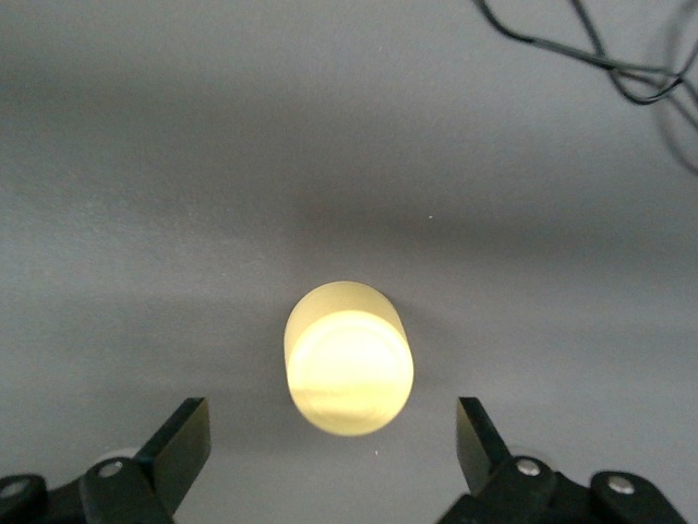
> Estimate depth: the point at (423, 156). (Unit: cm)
approximately 28.1 centimetres
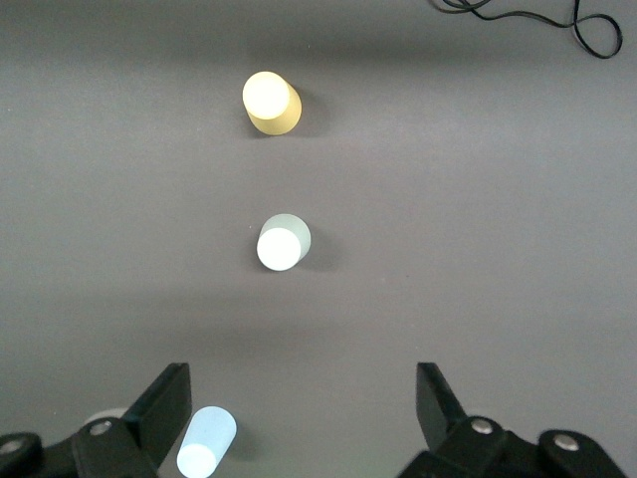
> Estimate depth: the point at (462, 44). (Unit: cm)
approximately 53.5 centimetres
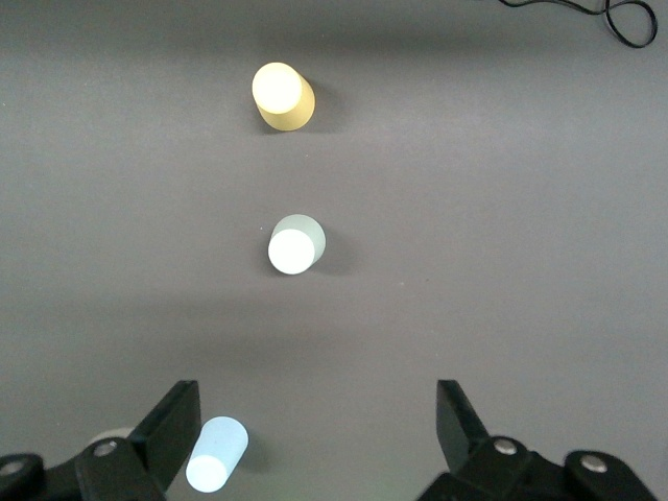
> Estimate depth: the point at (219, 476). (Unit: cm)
approximately 55.4 centimetres
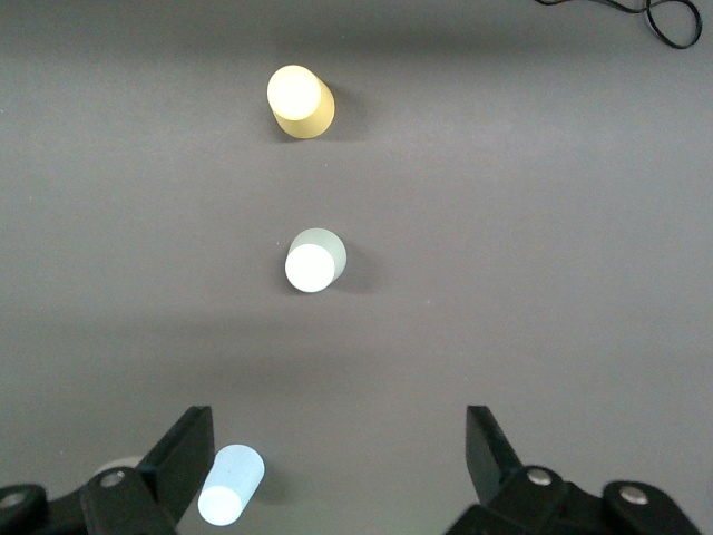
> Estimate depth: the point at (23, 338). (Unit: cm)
approximately 60.4 centimetres
